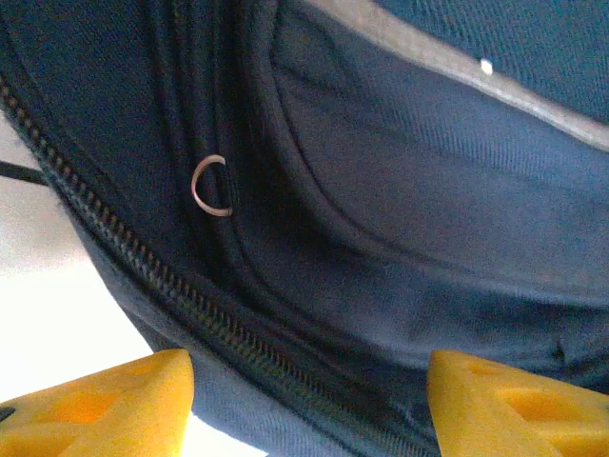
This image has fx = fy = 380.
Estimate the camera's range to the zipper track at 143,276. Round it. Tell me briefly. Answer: The range from the camera to the zipper track at 143,276 is 3 inches.
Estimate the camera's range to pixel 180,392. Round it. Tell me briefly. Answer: The range from the camera to pixel 180,392 is 3 inches.
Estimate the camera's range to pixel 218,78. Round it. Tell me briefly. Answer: The range from the camera to pixel 218,78 is 4 inches.
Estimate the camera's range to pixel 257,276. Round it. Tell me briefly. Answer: The range from the camera to pixel 257,276 is 4 inches.
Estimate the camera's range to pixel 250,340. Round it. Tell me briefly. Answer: The range from the camera to pixel 250,340 is 4 inches.
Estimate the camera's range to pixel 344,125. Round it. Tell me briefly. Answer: The range from the camera to pixel 344,125 is 4 inches.
